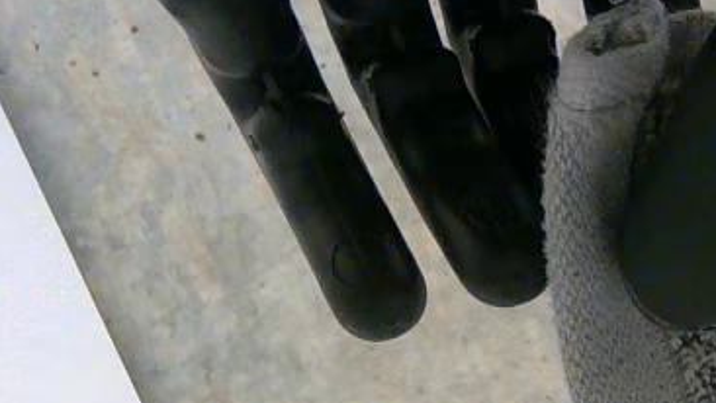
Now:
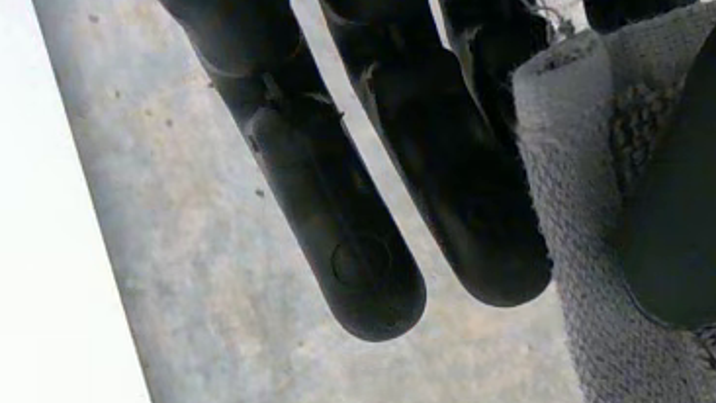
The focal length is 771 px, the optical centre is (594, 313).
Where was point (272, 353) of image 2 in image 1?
[235, 296]
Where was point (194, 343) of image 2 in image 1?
[155, 294]
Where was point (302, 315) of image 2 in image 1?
[260, 256]
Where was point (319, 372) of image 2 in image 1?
[285, 311]
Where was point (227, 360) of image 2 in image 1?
[190, 308]
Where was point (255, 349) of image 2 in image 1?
[217, 294]
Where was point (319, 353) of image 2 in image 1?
[283, 292]
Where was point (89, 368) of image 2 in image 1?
[51, 327]
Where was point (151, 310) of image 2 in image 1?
[106, 266]
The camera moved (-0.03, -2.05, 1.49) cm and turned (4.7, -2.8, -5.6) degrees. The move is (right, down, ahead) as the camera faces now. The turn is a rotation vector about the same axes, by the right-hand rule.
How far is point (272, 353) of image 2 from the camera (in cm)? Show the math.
Match in image 1: (235, 296)
Lens distortion: small
Corrected for the turn = (235, 296) rotated by (-4.7, 2.8, 5.6) degrees = (280, 326)
Parallax in y = 326 − 353 = -27 px
Pixels from centre = 326 − 313 = 13 px
Depth = (focal length × move down − pixels from centre × move ahead) / parallax = (771 × (-2.05) − 13 × 1.49) / (-27) = (-1580.55 − 19.37) / (-27) = -1599.92 / (-27) = 59.3 cm
